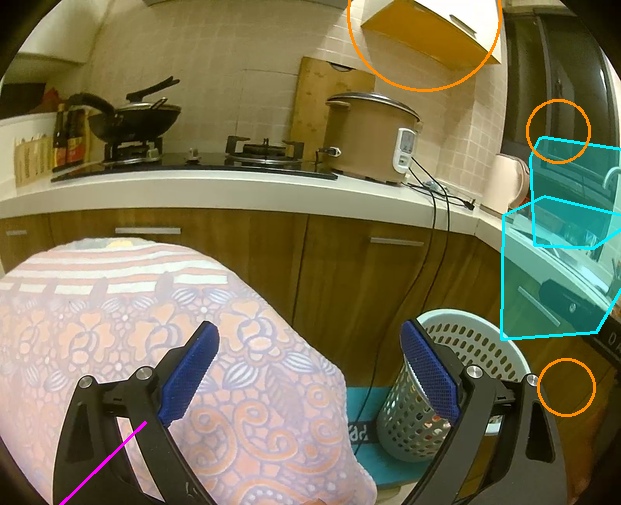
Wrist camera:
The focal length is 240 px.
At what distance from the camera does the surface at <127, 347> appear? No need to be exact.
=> 170 mm.
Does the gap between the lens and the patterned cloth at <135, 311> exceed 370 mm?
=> No.
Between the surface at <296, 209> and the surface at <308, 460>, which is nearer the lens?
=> The surface at <308, 460>.
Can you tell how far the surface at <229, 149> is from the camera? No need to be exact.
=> 601 mm.
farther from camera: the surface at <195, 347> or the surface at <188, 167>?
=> The surface at <188, 167>.
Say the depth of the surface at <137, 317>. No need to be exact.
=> 204 mm.
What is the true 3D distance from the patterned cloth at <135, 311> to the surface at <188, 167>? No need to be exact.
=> 309 mm.
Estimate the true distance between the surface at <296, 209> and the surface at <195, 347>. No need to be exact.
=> 337 mm.
